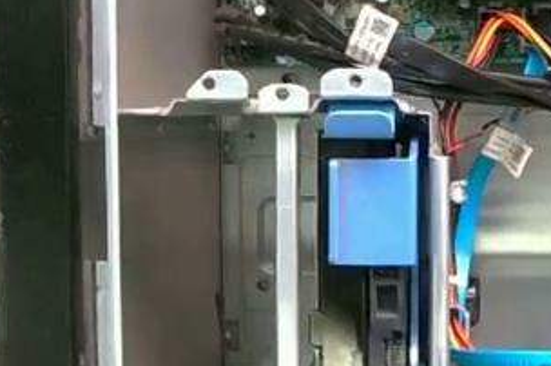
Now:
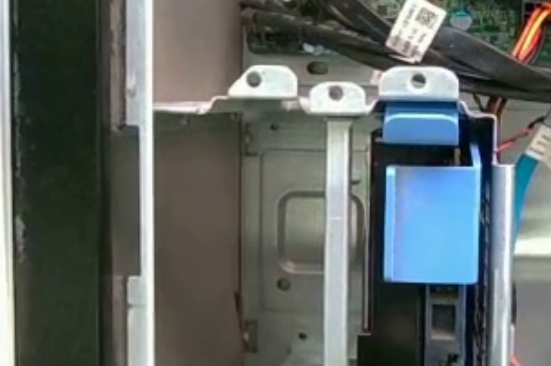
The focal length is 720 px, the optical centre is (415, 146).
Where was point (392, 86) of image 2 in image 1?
[332, 86]
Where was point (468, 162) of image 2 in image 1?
[406, 154]
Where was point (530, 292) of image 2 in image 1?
[497, 287]
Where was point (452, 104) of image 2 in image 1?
[387, 101]
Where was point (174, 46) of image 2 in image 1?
[147, 58]
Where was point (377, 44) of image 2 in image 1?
[338, 53]
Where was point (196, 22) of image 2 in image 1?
[170, 36]
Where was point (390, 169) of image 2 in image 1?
[333, 162]
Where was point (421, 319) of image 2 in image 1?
[366, 300]
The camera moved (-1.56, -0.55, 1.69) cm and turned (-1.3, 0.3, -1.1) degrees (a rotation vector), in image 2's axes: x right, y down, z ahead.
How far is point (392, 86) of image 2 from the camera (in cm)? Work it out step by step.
Match in image 1: (332, 86)
Lens distortion: small
Without the rotation = (332, 86) rotated by (1.3, -0.3, 1.1) degrees = (329, 68)
Shift in x = 329 − 392 = -63 px
Pixels from centre = 329 − 415 = -86 px
Depth = (focal length × move right − pixels from centre × move ahead) / shift = (720 × (-1.56) − (-86) × 1.69) / (-63) = (-1123.2 − (-145.34)) / (-63) = -977.86 / (-63) = 15.5 cm
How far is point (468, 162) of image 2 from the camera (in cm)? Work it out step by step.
Match in image 1: (406, 154)
Lens distortion: small
Without the rotation = (406, 154) rotated by (1.3, -0.3, 1.1) degrees = (402, 137)
Shift in x = 402 − 468 = -66 px
Pixels from centre = 402 − 415 = -13 px
Depth = (focal length × move right − pixels from centre × move ahead) / shift = (720 × (-1.56) − (-13) × 1.69) / (-66) = (-1123.2 − (-21.97)) / (-66) = -1101.23 / (-66) = 16.7 cm
